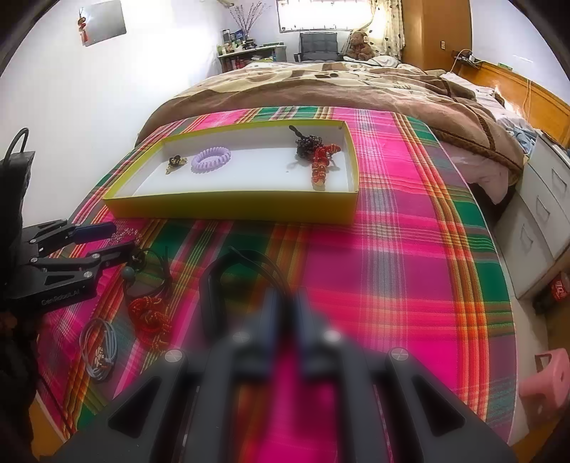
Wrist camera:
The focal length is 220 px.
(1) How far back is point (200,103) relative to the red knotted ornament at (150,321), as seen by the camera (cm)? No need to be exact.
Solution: 58 cm.
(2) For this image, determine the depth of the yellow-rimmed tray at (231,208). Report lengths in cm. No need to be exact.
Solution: 17 cm.
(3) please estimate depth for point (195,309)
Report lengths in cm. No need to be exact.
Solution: 14 cm.
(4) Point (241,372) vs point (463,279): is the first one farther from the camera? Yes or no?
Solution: No.
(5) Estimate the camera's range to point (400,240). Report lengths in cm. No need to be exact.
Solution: 15 cm.
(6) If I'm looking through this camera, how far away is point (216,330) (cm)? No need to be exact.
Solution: 11 cm.
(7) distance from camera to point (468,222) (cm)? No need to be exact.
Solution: 15 cm.
